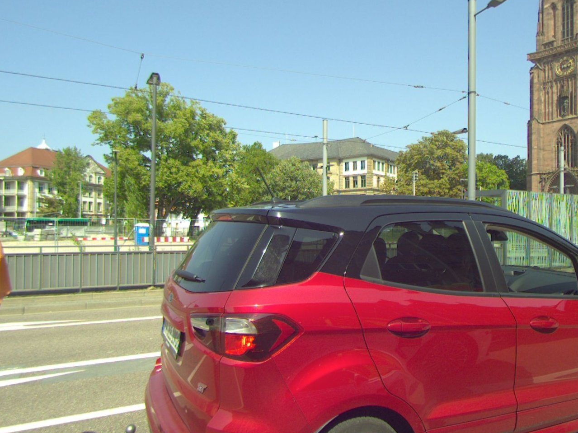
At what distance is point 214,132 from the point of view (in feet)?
210

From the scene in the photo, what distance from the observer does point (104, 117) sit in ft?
192

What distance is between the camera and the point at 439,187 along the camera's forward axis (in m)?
73.8

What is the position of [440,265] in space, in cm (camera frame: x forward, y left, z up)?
(279, -98, -31)

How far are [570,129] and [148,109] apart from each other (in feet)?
272

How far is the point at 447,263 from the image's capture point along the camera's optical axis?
2.72 meters

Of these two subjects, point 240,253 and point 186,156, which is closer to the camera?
point 240,253

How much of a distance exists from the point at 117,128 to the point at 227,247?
62.8m

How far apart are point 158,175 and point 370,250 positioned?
5945cm

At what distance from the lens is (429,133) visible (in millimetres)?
77761

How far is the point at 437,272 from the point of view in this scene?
2743 millimetres

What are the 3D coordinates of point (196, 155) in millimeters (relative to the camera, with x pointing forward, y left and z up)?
(64183, 12904, 8199)

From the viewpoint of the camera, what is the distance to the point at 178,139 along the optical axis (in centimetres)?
6193

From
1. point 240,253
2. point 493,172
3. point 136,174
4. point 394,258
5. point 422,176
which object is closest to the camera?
point 240,253

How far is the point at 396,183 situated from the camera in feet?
254

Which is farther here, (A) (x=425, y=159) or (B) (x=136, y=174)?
(A) (x=425, y=159)

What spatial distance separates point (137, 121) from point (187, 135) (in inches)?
255

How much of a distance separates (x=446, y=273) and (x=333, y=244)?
1.10m

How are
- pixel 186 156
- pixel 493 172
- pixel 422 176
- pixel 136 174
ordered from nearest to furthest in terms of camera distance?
pixel 136 174
pixel 186 156
pixel 493 172
pixel 422 176

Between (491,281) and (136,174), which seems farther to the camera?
(136,174)

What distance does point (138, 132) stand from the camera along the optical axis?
6395 centimetres

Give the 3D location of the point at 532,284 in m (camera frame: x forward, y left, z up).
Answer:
(3.01, -1.72, -0.46)

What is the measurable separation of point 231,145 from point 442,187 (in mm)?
35253
